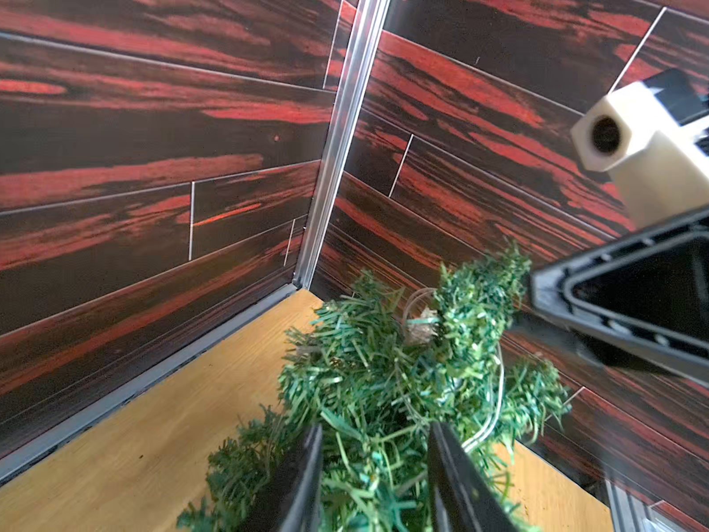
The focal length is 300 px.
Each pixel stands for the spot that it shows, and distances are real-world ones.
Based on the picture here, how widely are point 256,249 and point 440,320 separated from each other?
17.64 inches

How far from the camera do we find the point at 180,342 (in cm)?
48.1

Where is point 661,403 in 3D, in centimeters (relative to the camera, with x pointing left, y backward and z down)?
(-49.0, -44.5, 20.5)

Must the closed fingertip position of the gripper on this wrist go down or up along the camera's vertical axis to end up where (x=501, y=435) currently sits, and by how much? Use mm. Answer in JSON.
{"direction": "down", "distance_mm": 32}

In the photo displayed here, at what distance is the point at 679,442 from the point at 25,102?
0.865 m

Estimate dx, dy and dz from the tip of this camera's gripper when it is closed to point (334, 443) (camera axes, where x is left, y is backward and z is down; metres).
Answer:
(0.014, -0.044, 0.026)

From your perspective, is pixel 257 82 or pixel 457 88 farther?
pixel 457 88

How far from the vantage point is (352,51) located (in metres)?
0.485

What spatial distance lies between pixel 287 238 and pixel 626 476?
0.758 metres

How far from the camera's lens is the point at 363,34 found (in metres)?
0.473

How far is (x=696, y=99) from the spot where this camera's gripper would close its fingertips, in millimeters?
199

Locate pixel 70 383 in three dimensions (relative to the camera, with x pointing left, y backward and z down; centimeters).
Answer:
(32.3, -35.8, 12.6)

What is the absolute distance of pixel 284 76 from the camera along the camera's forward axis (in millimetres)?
400

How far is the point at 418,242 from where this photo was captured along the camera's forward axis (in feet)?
1.843

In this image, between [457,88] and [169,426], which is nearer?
[169,426]

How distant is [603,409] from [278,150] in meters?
0.678

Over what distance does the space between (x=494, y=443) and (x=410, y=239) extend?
43.9 cm

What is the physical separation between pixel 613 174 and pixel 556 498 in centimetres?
55.7

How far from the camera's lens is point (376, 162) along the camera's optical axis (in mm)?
553

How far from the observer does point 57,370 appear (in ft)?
1.098

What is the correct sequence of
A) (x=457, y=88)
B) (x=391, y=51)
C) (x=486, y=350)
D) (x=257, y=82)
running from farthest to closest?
1. (x=391, y=51)
2. (x=457, y=88)
3. (x=257, y=82)
4. (x=486, y=350)

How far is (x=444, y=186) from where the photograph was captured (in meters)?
0.505

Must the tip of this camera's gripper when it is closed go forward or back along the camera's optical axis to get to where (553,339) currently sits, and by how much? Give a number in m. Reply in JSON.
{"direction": "forward", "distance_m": 0.065}

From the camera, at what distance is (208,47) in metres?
0.300

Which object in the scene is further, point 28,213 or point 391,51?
point 391,51

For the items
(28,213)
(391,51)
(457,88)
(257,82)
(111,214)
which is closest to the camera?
(28,213)

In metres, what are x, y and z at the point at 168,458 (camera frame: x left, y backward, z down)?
(0.225, -0.373, 0.219)
